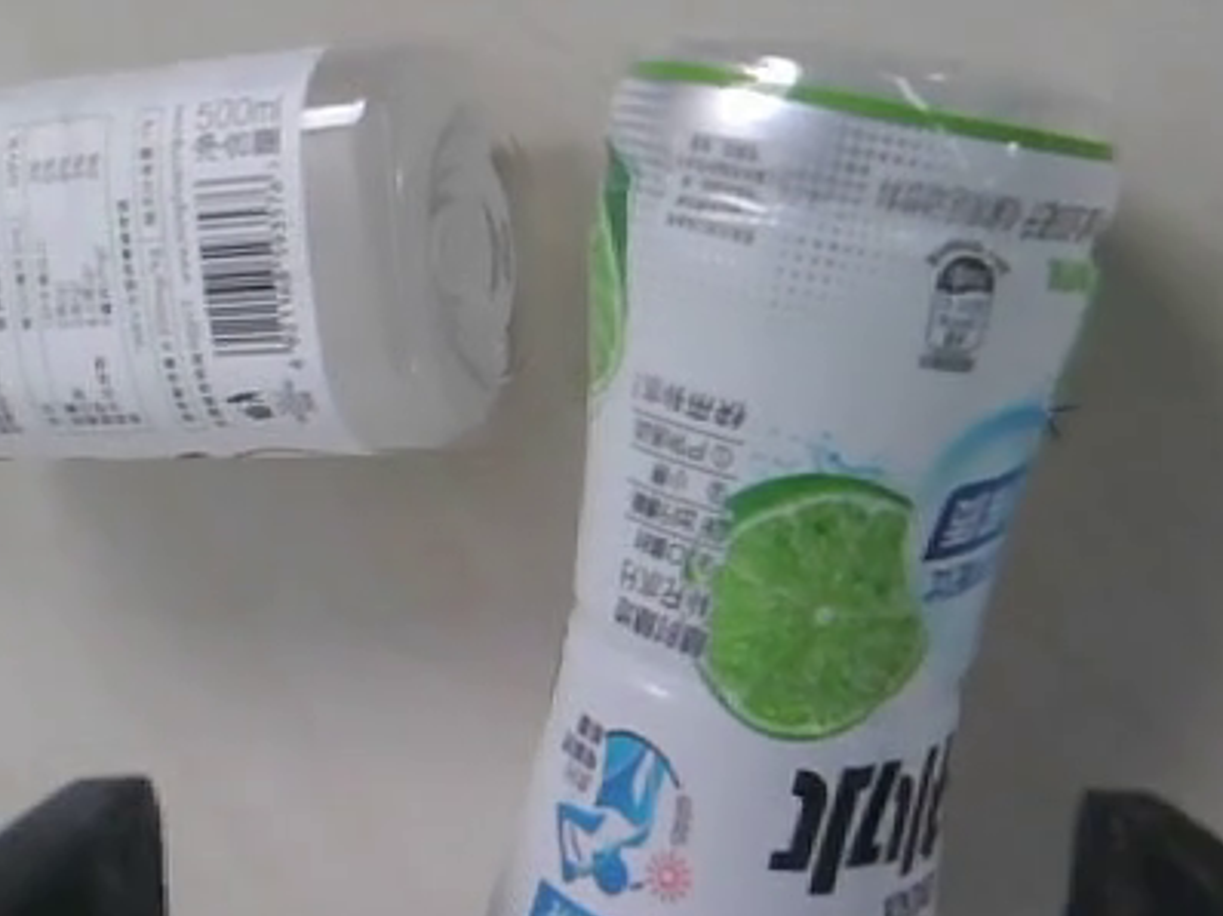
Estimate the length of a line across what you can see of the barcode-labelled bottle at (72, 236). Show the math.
Physical size ≈ 5.6 cm
Endpoints: (68, 81), (79, 453)
Apparent size = √((79 − 68)² + (453 − 81)²) = 372 px
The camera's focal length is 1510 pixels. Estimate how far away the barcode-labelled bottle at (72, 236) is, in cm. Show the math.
Distance from the camera = focal length × physical size / apparent size = 1510 × 5.6 / 372 = 22.7 cm
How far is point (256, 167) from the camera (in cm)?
21.2
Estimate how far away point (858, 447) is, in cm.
18.8
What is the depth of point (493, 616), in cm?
28.2
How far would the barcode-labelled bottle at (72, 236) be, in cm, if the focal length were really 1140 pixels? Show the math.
Distance from the camera = focal length × physical size / apparent size = 1140 × 5.6 / 372 = 17.2 cm
